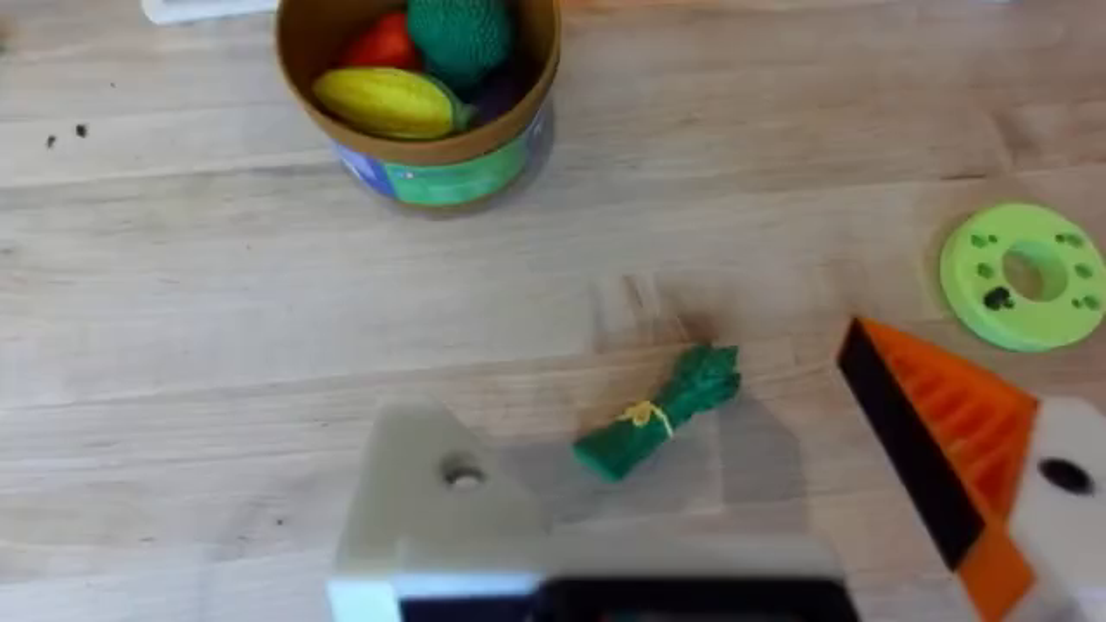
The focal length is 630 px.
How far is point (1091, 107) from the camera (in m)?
0.42
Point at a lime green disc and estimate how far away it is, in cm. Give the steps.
Location: (1023, 273)
Edges: (1023, 204), (1023, 351)
Span in pixels = 351 - 204 = 147 px
True span ≈ 8.8 cm
Distance = focal length · true span / span in pixels = 630 · 8.8 / 147 = 37.7 cm
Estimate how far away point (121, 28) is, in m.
0.42
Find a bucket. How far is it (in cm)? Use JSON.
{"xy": [436, 175], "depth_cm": 31.8}
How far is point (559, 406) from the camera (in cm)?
35.3
